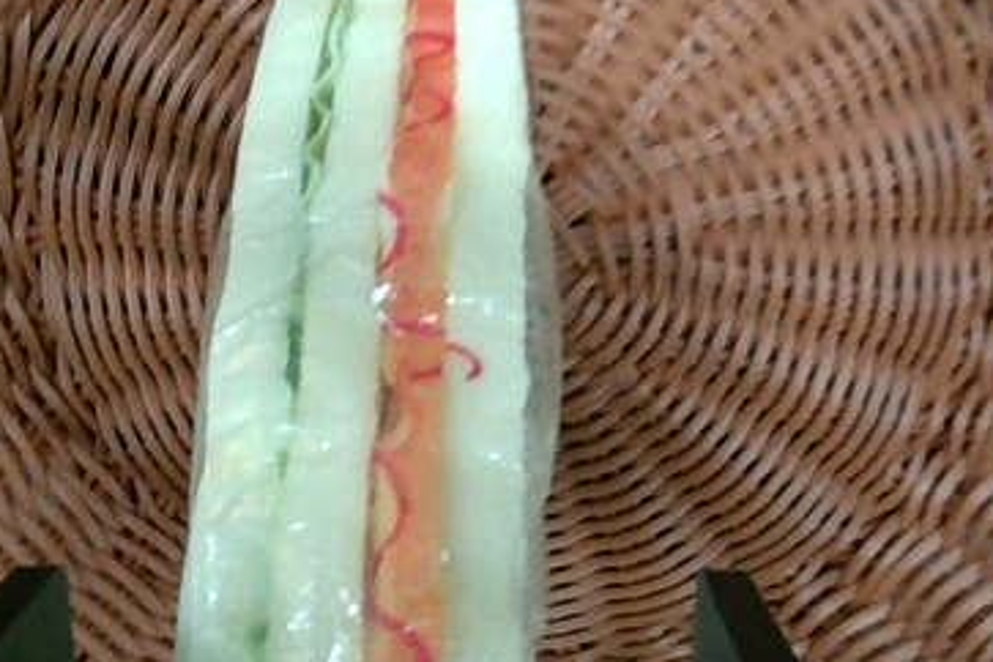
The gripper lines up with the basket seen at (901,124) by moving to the right.
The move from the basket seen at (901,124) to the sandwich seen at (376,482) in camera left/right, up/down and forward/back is 104 millimeters to the left, 59 millimeters down and 70 millimeters back.
